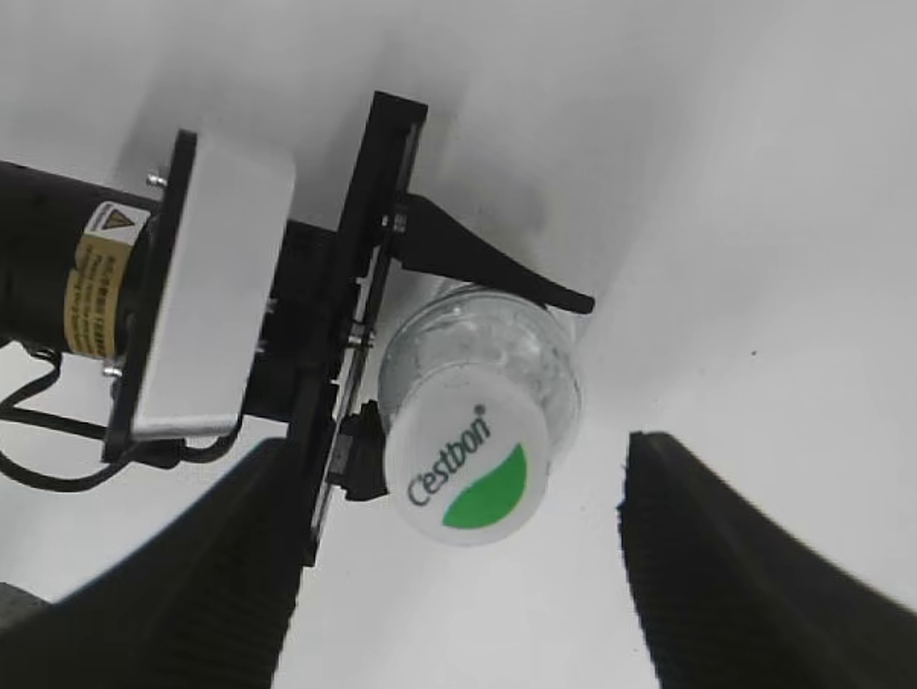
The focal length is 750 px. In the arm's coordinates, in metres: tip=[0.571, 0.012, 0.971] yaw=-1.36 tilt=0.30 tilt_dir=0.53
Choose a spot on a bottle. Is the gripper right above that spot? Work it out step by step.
Bottle: pixel (477, 381)
Where the gripper would land: (477, 436)
Error right in the picture ≈ 0.000 m
Error up in the picture ≈ 0.009 m
Picture right, in the arm's axes = (cos(yaw), sin(yaw)) = (cos(-1.36), sin(-1.36)) = (0.209, -0.978)
Picture up, in the arm's axes = (-sin(yaw), cos(yaw)) = (0.978, 0.209)
Move = error right × picture right + error up × picture up = 0.000 × (0.209, -0.978) + 0.009 × (0.978, 0.209) = (0.009, 0.002) m
Goal = tip + move = (0.571, 0.012) + (0.009, 0.002) = (0.580, 0.014) m
Distance to move = √(0.009² + 0.002²) = 0.009 m
Lined up (within 0.02 m)? 0.009 < 0.02, so yes
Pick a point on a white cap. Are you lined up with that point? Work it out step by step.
White cap: pixel (466, 450)
Where the gripper would land: (477, 436)
Error right in the picture ≈ -0.002 m
Error up in the picture ≈ -0.004 m
Picture right, in the arm's axes = (cos(yaw), sin(yaw)) = (cos(-1.36), sin(-1.36)) = (0.209, -0.978)
Picture up, in the arm's axes = (-sin(yaw), cos(yaw)) = (0.978, 0.209)
Move = error right × picture right + error up × picture up = -0.002 × (0.209, -0.978) + (-0.004) × (0.978, 0.209) = (-0.004, 0.001) m
Goal = tip + move = (0.571, 0.012) + (-0.004, 0.001) = (0.567, 0.013) m
Distance to move = √((-0.004)² + 0.001²) = 0.004 m
Lined up (within 0.02 m)? 0.004 < 0.02, so yes
